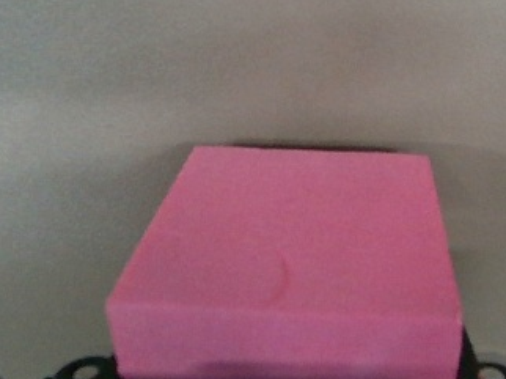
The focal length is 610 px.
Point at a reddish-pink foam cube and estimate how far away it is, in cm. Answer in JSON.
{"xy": [285, 310], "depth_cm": 10.3}
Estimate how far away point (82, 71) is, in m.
0.16
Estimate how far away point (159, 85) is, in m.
0.16
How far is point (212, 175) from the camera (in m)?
0.14
